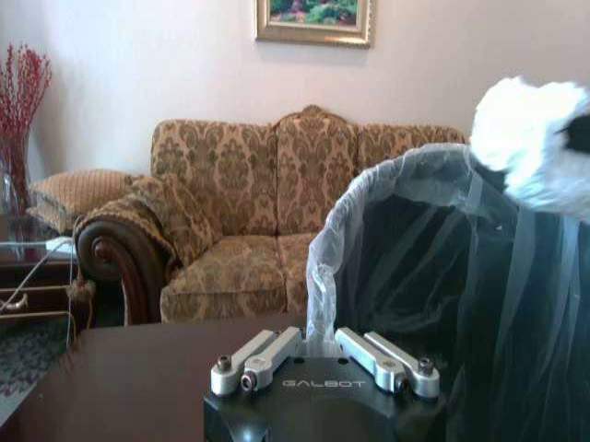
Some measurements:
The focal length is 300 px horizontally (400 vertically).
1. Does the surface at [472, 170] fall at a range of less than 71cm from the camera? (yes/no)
yes
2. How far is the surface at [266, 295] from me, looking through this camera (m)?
approximately 1.319m
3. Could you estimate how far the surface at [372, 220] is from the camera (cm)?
approximately 30.2cm
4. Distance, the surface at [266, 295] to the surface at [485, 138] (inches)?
approximately 45.0in
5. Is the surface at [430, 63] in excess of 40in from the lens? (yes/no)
yes
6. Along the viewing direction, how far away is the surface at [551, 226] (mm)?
approximately 266mm
